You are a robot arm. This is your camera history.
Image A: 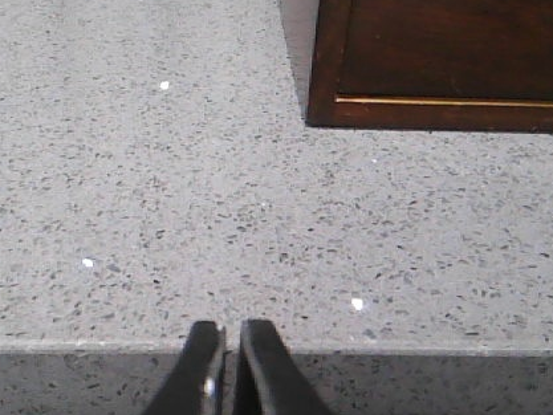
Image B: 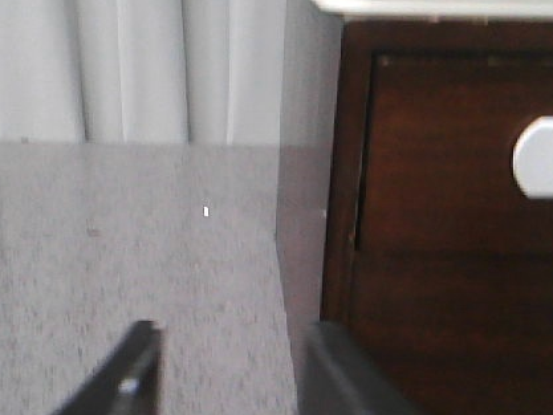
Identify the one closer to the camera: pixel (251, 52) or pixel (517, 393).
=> pixel (517, 393)
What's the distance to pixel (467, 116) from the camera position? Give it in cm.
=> It's roughly 25.9 cm from the lens.
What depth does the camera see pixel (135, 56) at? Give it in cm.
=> The camera is 72.9 cm from pixel (135, 56).
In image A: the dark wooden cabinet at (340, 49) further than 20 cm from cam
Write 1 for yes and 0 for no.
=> 1
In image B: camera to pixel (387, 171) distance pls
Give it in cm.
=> Maybe 26.8 cm.
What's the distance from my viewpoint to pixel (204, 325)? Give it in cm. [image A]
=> 10.6 cm from the camera.
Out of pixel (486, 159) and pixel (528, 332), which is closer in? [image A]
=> Pixel (528, 332) is closer to the camera.
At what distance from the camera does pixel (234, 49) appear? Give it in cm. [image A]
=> 34.9 cm, roughly.
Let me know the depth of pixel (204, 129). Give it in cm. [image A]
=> Its depth is about 27.9 cm.
